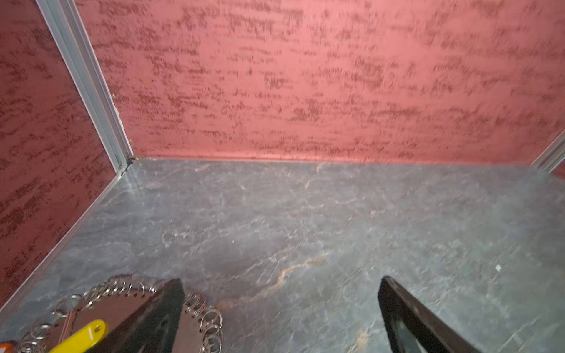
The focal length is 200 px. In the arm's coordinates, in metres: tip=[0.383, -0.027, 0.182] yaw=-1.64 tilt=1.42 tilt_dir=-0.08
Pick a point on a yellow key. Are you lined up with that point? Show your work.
Yellow key: at (81, 334)
Going straight down, the gripper lands: below the image
Offset right in the image: about -0.190 m
Offset up in the image: about 0.033 m
Image right, in the arm's axes = (cos(yaw), sin(yaw)) = (cos(-1.64), sin(-1.64)) = (-0.069, -0.998)
Image up, in the arm's axes = (-sin(yaw), cos(yaw)) = (0.998, -0.069)
Move = offset right * image right + offset up * image up = -0.190 * (-0.069, -0.998) + 0.033 * (0.998, -0.069) = (0.046, 0.187) m
Goal = tip + move = (0.383, -0.027) + (0.046, 0.187) = (0.429, 0.160) m
Distance to move = sqrt(0.046^2 + 0.187^2) = 0.193 m
Lined up (within 0.02 m)? 0.193 >= 0.02, so no
